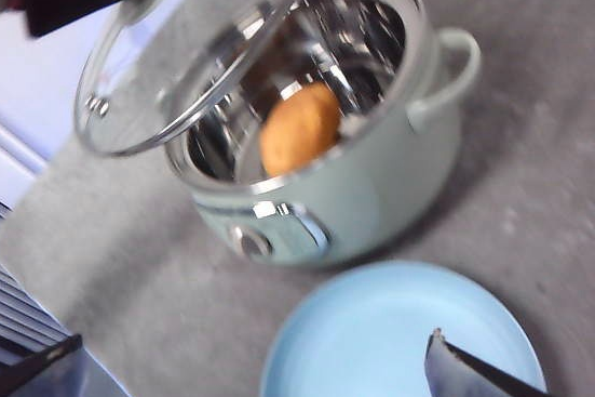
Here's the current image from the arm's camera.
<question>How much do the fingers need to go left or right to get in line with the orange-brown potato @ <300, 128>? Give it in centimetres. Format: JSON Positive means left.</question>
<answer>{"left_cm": -4}</answer>
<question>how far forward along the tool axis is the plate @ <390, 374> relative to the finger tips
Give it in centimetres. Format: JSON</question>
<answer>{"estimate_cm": 20}</answer>
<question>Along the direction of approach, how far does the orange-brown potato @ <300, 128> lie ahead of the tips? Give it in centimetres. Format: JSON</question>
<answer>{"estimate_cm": 31}</answer>
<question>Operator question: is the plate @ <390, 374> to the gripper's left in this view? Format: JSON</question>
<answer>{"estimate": false}</answer>
